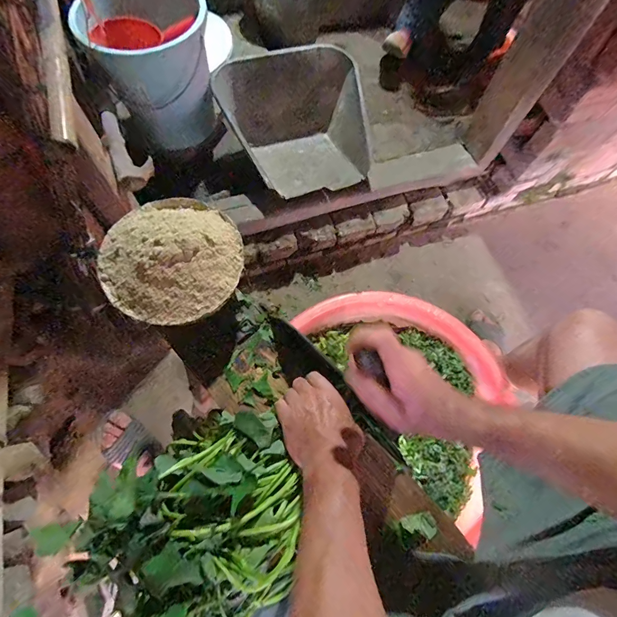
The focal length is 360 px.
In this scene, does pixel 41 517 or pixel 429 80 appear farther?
pixel 429 80

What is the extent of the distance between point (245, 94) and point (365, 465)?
1177 millimetres

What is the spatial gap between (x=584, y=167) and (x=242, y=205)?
3.631 ft

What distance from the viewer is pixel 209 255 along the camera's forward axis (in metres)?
0.49

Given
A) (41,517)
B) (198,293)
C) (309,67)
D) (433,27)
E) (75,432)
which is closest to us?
(198,293)

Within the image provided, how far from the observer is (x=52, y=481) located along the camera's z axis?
2.552 ft

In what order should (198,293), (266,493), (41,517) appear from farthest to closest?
(41,517) → (198,293) → (266,493)

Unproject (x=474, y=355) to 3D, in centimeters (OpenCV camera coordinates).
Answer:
(39.3, 11.1, 85.2)

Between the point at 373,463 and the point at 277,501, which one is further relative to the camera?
the point at 373,463

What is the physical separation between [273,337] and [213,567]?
0.969 ft

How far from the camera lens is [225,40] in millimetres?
1427

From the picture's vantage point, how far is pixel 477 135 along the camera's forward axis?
3.527ft

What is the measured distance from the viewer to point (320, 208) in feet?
3.46

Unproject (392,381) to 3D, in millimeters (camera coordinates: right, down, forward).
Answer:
(81, 70, 344)

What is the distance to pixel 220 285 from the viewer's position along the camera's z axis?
49.7 cm

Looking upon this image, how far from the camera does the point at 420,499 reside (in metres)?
0.49

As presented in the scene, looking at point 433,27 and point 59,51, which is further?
point 433,27

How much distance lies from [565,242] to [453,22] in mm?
1025

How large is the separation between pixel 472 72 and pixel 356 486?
1536 mm

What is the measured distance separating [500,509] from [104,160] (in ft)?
3.09

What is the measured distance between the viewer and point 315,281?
1.10 meters

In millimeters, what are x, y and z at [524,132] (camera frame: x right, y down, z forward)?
(602, -490, 1005)

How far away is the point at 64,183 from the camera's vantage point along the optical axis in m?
0.67
